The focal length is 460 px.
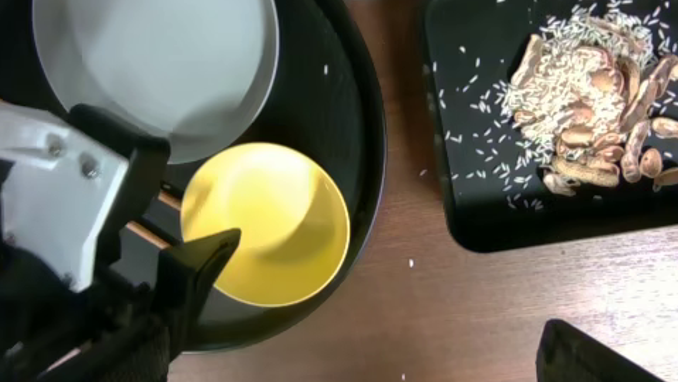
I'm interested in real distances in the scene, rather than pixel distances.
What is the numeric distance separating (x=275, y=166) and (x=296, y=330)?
0.503ft

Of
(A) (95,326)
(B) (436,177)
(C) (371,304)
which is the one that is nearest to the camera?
(A) (95,326)

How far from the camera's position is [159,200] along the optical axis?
38.6 centimetres

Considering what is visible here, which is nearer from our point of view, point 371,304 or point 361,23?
point 361,23

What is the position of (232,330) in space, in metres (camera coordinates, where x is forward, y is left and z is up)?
(0.404, 0.091, -0.120)

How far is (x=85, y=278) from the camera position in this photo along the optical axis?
0.210m

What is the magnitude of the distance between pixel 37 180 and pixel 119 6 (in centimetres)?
20.1

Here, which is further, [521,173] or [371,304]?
[371,304]

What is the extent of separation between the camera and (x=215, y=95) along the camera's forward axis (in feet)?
1.157

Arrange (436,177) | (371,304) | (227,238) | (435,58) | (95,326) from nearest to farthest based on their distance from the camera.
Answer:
(95,326), (227,238), (435,58), (436,177), (371,304)

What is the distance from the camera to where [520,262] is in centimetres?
36.0

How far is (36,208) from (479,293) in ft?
1.009

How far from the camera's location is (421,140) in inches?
13.53

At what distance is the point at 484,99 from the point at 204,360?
0.334m

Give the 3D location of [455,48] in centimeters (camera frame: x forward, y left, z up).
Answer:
(31.9, -8.2, 10.1)

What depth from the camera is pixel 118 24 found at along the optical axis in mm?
349

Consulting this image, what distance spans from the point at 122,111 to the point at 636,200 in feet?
1.306

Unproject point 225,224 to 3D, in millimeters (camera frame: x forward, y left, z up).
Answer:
(364, 88, -26)

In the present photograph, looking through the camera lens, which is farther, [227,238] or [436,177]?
[436,177]

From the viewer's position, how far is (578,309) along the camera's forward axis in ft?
1.193

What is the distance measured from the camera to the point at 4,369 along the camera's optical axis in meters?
0.188

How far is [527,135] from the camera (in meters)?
0.324
